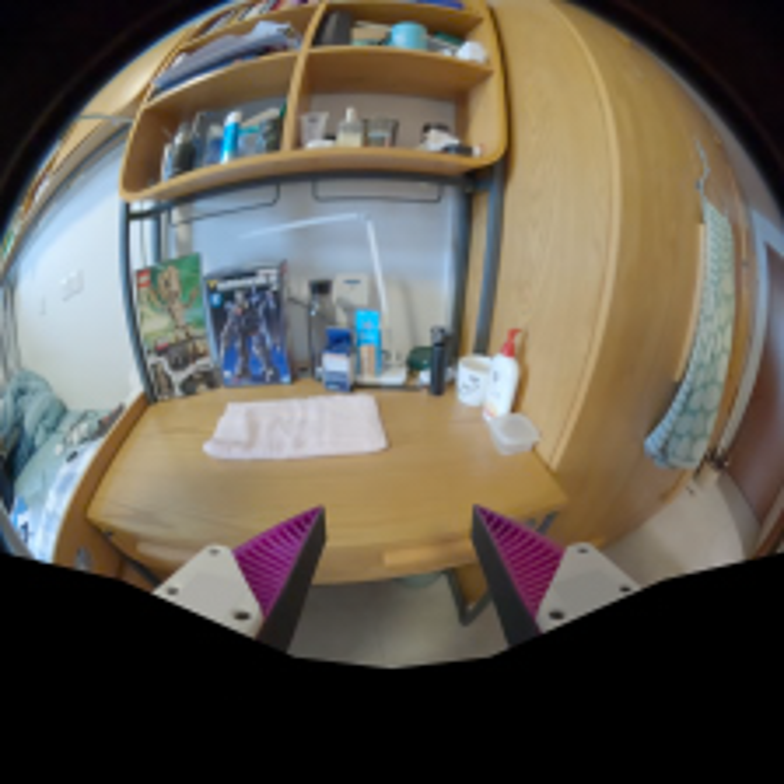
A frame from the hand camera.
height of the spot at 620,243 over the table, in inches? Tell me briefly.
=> The spot at 620,243 is 16.2 inches above the table.
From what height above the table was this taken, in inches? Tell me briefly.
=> The camera is 14.7 inches above the table.
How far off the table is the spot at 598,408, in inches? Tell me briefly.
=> Relative to the table, the height of the spot at 598,408 is 5.3 inches.
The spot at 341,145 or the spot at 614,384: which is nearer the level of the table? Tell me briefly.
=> The one that's lower is the spot at 614,384.
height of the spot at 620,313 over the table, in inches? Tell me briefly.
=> The spot at 620,313 is 11.9 inches above the table.
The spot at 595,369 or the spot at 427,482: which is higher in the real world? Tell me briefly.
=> Of the spot at 595,369 and the spot at 427,482, the spot at 595,369 is higher.
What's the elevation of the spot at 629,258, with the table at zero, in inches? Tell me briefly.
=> The spot at 629,258 is 15.5 inches above the table.
